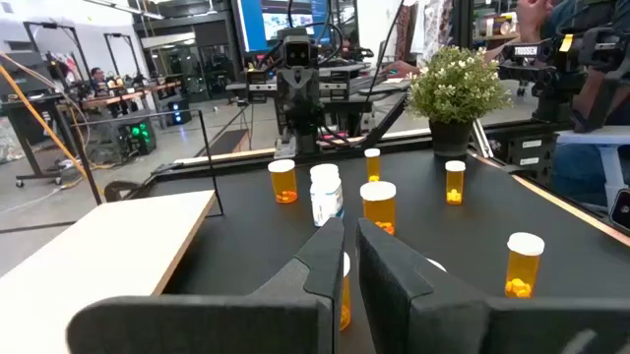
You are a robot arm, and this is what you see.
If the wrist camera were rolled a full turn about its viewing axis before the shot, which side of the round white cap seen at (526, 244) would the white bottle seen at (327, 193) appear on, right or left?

left

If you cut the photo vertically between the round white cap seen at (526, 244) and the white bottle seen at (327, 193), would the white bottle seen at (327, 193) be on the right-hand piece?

no

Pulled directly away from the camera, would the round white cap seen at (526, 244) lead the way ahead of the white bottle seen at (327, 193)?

no

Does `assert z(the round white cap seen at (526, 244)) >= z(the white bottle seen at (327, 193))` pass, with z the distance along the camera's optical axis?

no

